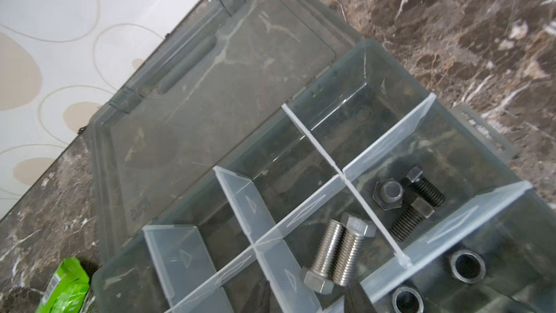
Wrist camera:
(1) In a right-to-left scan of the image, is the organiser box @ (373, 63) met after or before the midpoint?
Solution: before
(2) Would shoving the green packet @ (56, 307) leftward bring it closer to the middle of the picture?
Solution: no
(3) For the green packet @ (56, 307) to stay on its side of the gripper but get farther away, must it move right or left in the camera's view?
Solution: left
